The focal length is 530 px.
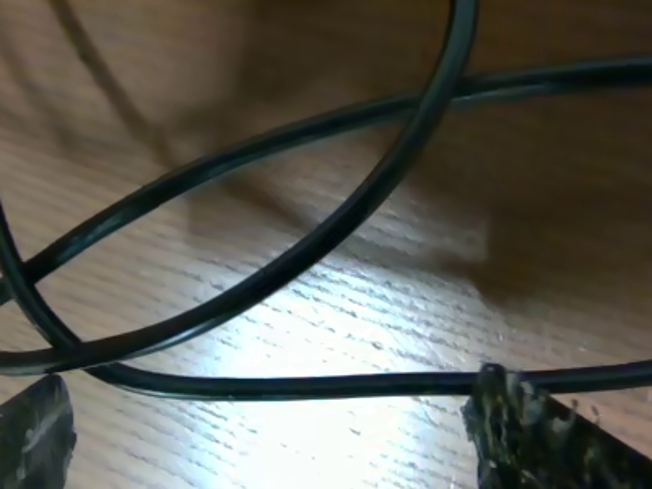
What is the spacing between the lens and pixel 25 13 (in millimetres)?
117

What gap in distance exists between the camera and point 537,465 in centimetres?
8.7

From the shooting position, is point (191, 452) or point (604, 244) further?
point (191, 452)

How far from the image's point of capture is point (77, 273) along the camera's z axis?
0.442ft

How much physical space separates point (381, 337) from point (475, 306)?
0.87 inches

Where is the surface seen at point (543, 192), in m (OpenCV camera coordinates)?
(0.043, -0.010, 0.112)

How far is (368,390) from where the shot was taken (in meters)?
0.13

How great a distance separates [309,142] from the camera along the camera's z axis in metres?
0.11

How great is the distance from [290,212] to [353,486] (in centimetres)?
7.4

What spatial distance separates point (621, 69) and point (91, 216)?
11.9cm

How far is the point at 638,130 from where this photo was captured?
10.6cm

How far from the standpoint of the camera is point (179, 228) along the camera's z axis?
12.6 centimetres

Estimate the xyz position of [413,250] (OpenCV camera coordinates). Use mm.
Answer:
(19, 1, 119)

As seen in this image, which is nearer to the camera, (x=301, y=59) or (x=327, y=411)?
(x=301, y=59)

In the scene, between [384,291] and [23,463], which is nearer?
[23,463]

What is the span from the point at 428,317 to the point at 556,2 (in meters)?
0.07

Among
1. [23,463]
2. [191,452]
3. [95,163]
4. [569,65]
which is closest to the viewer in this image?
[23,463]

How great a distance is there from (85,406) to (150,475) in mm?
28

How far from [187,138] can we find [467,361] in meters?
0.08

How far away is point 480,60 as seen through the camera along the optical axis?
0.11 meters

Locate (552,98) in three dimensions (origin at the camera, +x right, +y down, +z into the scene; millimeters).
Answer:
(43, -28, 106)

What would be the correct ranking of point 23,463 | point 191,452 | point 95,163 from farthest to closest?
1. point 191,452
2. point 95,163
3. point 23,463

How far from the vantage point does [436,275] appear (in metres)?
0.12
